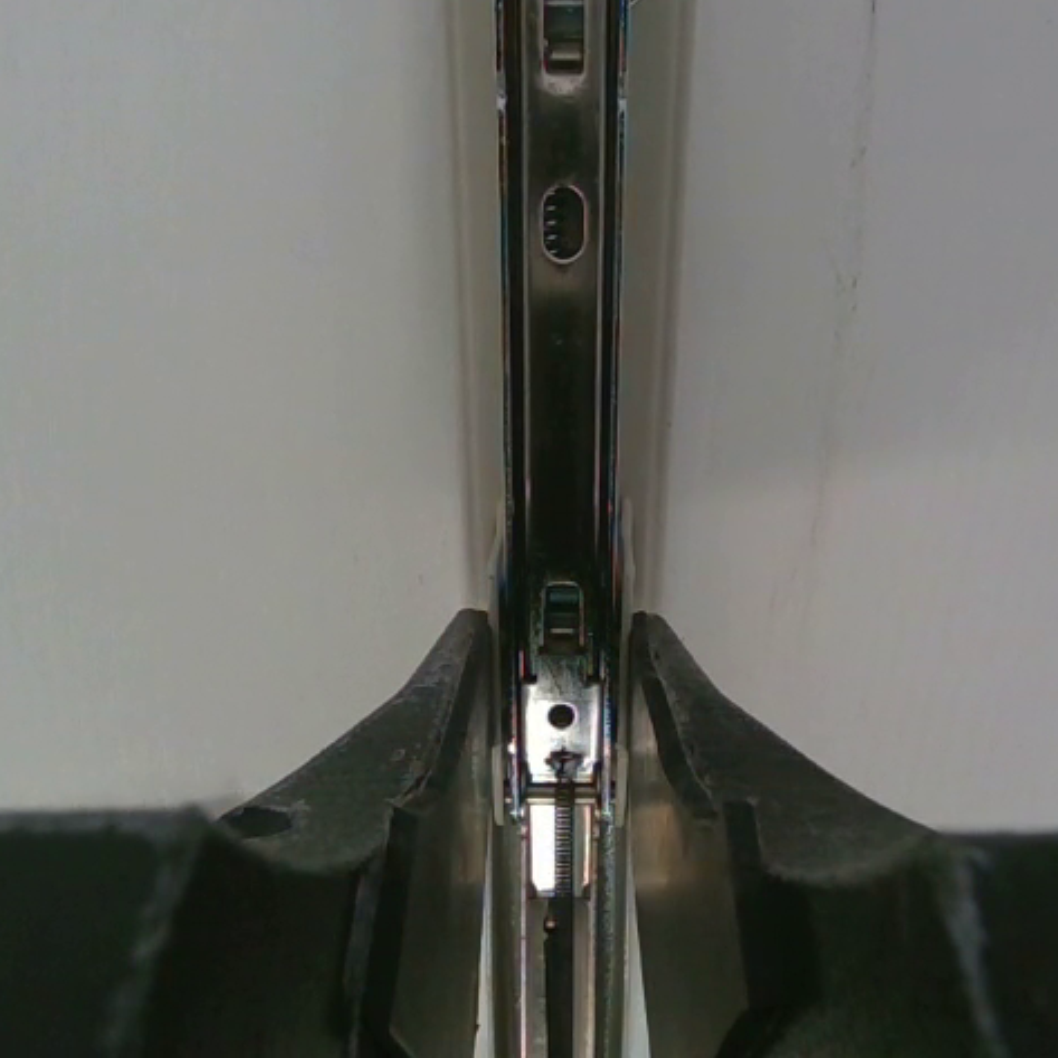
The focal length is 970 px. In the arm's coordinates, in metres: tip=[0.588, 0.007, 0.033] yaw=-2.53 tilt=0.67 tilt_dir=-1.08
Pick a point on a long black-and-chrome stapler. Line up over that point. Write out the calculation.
Long black-and-chrome stapler: pixel (562, 388)
Spot straight below the gripper: (562, 632)
Error right in the image: about -0.001 m
Error up in the image: about 0.039 m
Image right, in the arm's axes = (cos(yaw), sin(yaw)) = (cos(-2.53), sin(-2.53)) = (-0.819, -0.574)
Image up, in the arm's axes = (-sin(yaw), cos(yaw)) = (0.574, -0.819)
Move = error right * image right + error up * image up = -0.001 * (-0.819, -0.574) + 0.039 * (0.574, -0.819) = (0.023, -0.031) m
Target = tip + move = (0.588, 0.007) + (0.023, -0.031) = (0.611, -0.024) m
Length of the move = sqrt(0.023^2 + (-0.031)^2) = 0.039 m
Lined up before the move (within 0.02 m)? 0.039 >= 0.02, so no
